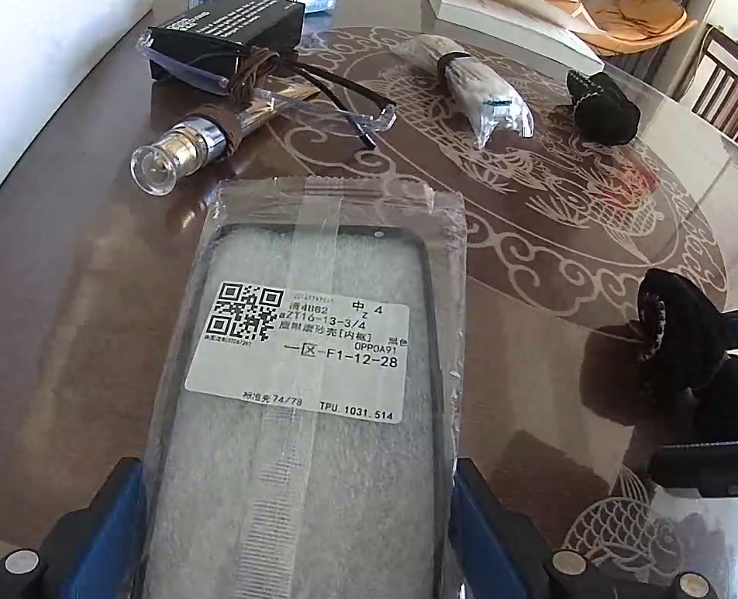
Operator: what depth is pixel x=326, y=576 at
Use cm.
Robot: approx. 9.5 centimetres
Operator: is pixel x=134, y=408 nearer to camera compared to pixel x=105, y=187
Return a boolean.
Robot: true
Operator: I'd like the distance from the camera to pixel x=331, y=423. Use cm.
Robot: approx. 12.0 centimetres
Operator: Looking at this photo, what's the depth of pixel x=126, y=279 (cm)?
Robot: approx. 15.3 centimetres
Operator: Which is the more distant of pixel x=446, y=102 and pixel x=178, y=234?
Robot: pixel x=446, y=102
